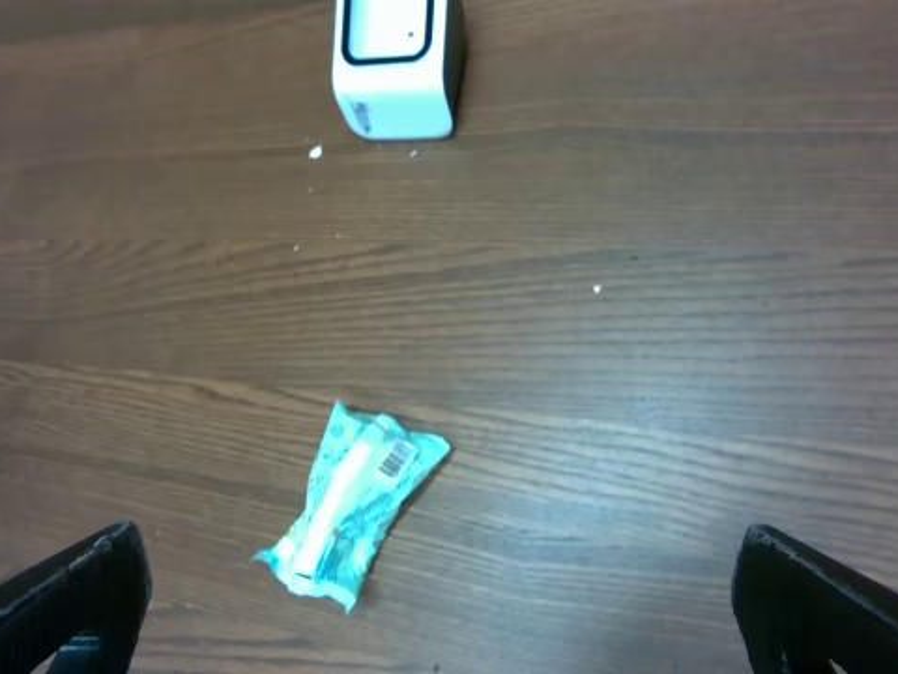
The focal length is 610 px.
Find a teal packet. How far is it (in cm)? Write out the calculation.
Location: (375, 461)
Edges: (303, 593), (395, 422)
Span in the image = √((395 − 303)² + (593 − 422)²) = 194 px
Actual span ≈ 11.9 cm
Distance from the camera = focal length × actual span ÷ span in the image = 610 × 11.9 ÷ 194 = 37.4 cm
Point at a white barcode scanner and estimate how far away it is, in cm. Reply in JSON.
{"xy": [399, 36], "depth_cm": 44.2}
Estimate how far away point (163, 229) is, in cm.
54.6
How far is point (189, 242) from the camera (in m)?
0.532
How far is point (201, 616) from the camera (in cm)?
42.3
